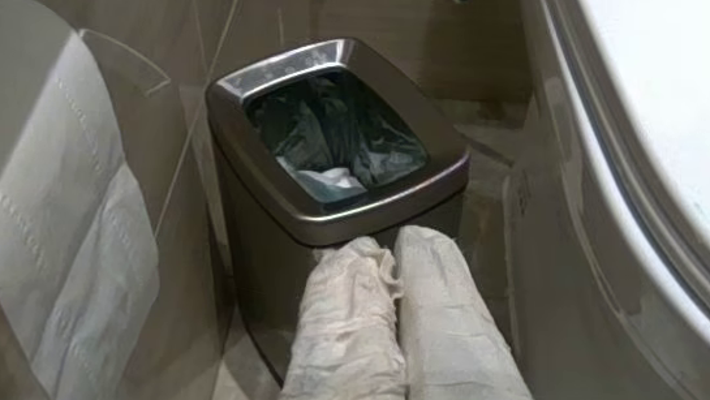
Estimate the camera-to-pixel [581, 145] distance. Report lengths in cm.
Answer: 55.3
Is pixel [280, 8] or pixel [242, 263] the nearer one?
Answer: pixel [242, 263]
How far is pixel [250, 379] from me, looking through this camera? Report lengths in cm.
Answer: 92.8
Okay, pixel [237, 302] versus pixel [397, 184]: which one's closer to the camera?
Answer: pixel [397, 184]
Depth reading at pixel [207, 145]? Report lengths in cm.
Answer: 87.4
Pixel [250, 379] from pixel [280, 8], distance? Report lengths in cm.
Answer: 55.0
